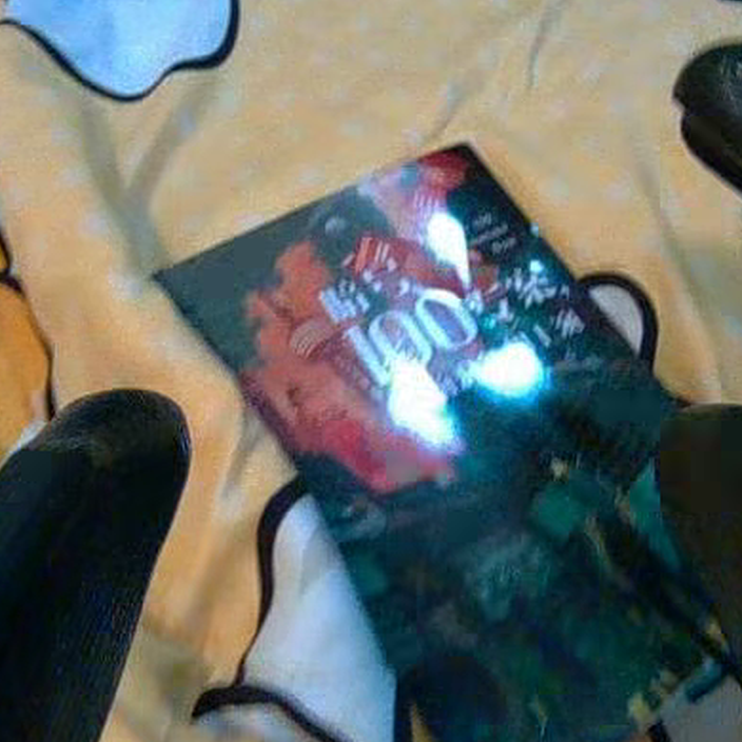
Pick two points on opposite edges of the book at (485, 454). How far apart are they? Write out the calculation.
Real size: about 20.3 cm
Edge pixels: (331, 196), (646, 725)
Apparent size = sqrt((646 - 331)^2 + (725 - 196)^2) = 616 px
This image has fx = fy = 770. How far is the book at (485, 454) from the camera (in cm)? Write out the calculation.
Depth = focal length * real size / apparent size = 770 * 20.3 / 616 = 25.4 cm
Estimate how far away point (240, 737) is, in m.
0.18
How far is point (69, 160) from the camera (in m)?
0.30
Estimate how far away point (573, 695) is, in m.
0.21
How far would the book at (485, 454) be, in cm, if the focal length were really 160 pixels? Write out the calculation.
Depth = focal length * real size / apparent size = 160 * 20.3 / 616 = 5.3 cm
